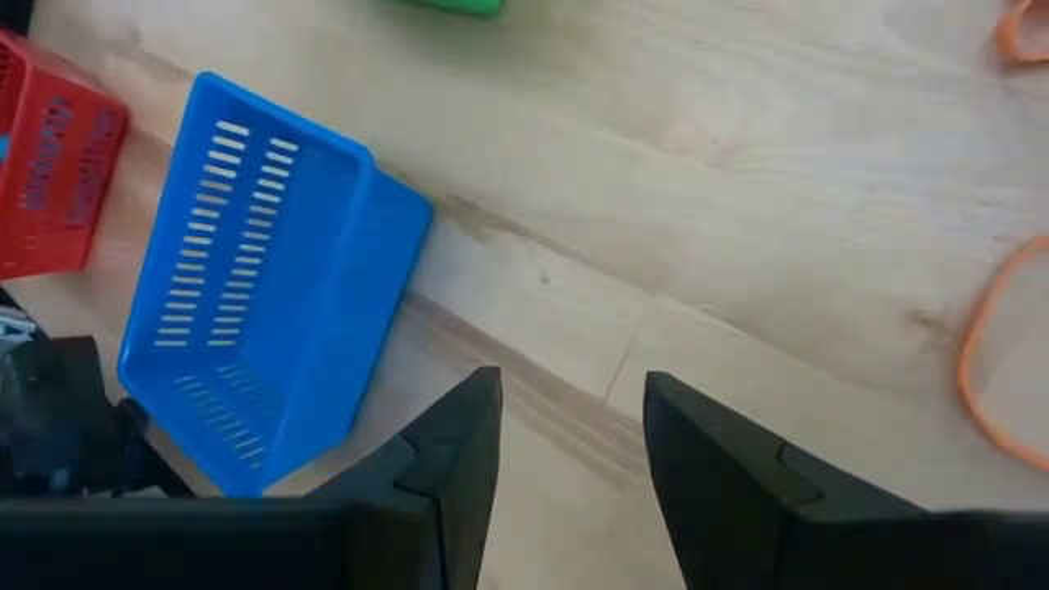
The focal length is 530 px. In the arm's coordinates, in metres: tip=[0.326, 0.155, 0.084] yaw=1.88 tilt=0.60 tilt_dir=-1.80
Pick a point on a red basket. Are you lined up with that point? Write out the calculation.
Red basket: pixel (63, 120)
Spot straight below the gripper: (684, 337)
Error right in the image ~ -0.361 m
Error up in the image ~ 0.111 m
Image right, in the arm's axes = (cos(yaw), sin(yaw)) = (cos(1.88), sin(1.88)) = (-0.304, 0.953)
Image up, in the arm's axes = (-sin(yaw), cos(yaw)) = (-0.953, -0.304)
Move = error right * image right + error up * image up = -0.361 * (-0.304, 0.953) + 0.111 * (-0.953, -0.304) = (0.004, -0.378) m
Target = tip + move = (0.326, 0.155) + (0.004, -0.378) = (0.330, -0.223) m
Distance to move = sqrt(0.004**2 + (-0.378)**2) = 0.378 m
Lined up (within 0.02 m)? 0.378 >= 0.02, so no
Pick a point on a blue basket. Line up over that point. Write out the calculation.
Blue basket: pixel (289, 230)
Spot straight below the gripper: (684, 337)
Error right in the image ~ -0.202 m
Error up in the image ~ 0.042 m
Image right, in the arm's axes = (cos(yaw), sin(yaw)) = (cos(1.88), sin(1.88)) = (-0.304, 0.953)
Image up, in the arm's axes = (-sin(yaw), cos(yaw)) = (-0.953, -0.304)
Move = error right * image right + error up * image up = -0.202 * (-0.304, 0.953) + 0.042 * (-0.953, -0.304) = (0.021, -0.205) m
Target = tip + move = (0.326, 0.155) + (0.021, -0.205) = (0.347, -0.050) m
Distance to move = sqrt(0.021**2 + (-0.205)**2) = 0.206 m
Lined up already (within 0.02 m)? 0.206 >= 0.02, so no
